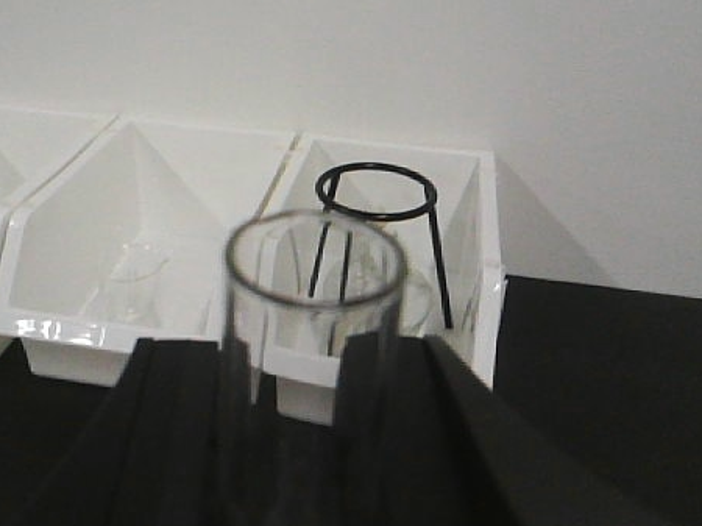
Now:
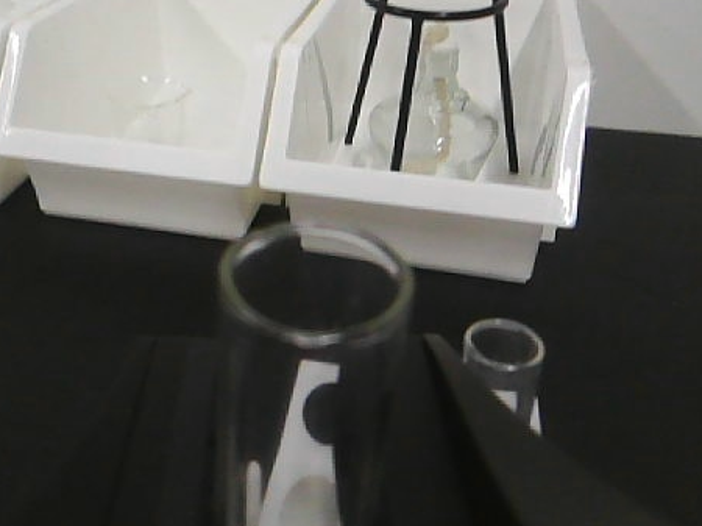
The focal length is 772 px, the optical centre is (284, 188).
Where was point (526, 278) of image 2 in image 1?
hidden
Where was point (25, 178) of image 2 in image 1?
[17, 342]
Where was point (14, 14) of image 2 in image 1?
[13, 201]
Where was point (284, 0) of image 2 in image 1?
[248, 164]
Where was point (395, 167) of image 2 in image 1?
hidden
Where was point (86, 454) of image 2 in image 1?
on the gripper
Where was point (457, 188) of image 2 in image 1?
hidden
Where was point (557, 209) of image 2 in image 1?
hidden
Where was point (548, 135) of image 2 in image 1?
[470, 316]
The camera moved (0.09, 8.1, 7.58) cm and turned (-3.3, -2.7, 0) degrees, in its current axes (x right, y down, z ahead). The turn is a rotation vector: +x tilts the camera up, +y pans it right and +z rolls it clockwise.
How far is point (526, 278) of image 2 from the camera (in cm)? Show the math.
Same point in image 1: hidden, so can't triangulate
Estimated depth ≈ 41.0 cm
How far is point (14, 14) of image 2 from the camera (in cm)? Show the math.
Same point in image 1: (13, 201)
Lens distortion: small
Corrected for the turn = (13, 201) rotated by (3.3, 2.7, 0) degrees = (53, 157)
Disparity in y = 157 - 14 = 143 px
Pixels from centre = 157 - 188 = -31 px
Depth = (focal length × move down - pixels from centre × move ahead) / disparity = (772 × 8.1 - (-31) × 7.58) / 143 = (6253.2 - (-234.98)) / 143 = 6488.18 / 143 = 45.4 cm
